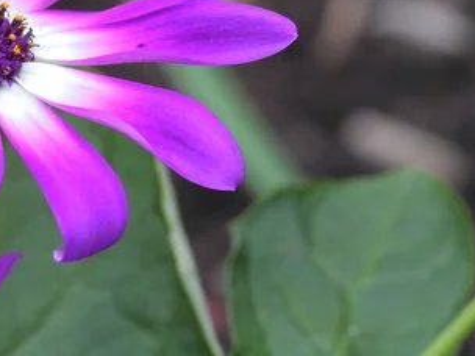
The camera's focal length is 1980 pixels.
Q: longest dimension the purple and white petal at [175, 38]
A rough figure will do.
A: 21 mm
